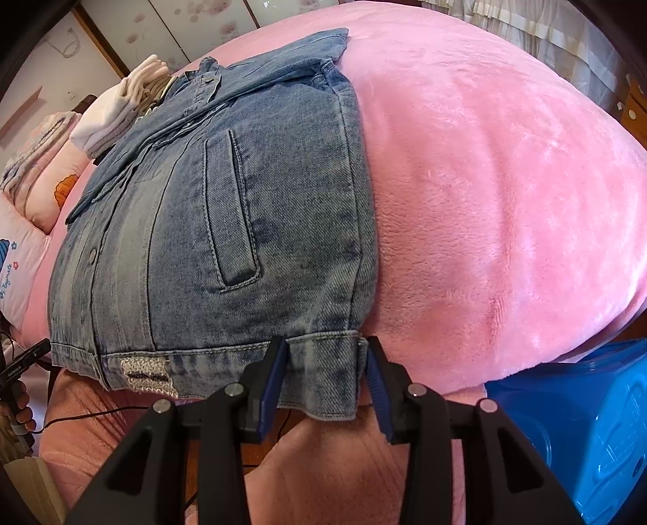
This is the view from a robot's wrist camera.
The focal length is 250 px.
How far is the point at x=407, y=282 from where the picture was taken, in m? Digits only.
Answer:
0.108
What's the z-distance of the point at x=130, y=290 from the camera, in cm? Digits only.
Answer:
14.6
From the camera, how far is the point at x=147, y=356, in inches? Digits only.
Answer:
5.4
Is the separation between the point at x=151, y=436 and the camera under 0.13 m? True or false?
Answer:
true
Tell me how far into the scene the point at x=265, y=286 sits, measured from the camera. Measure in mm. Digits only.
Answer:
119
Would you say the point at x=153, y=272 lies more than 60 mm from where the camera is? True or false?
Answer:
true
